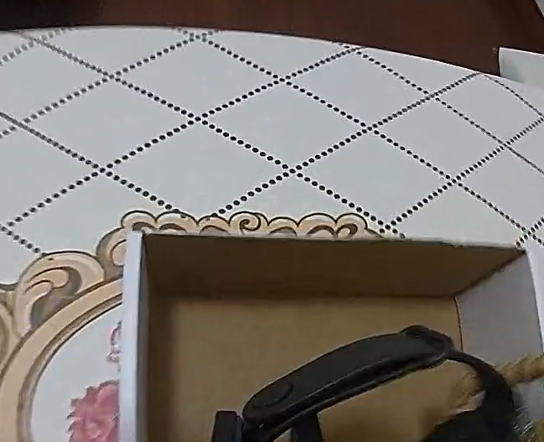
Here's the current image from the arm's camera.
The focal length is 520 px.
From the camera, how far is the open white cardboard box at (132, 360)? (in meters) 0.162 meters
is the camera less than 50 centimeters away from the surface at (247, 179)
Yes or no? yes
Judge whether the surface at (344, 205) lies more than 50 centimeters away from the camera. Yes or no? no
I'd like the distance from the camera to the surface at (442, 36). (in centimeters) 102.9 centimeters
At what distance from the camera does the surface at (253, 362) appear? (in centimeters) 23.6 centimeters
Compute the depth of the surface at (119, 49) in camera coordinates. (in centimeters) 30.2 centimeters
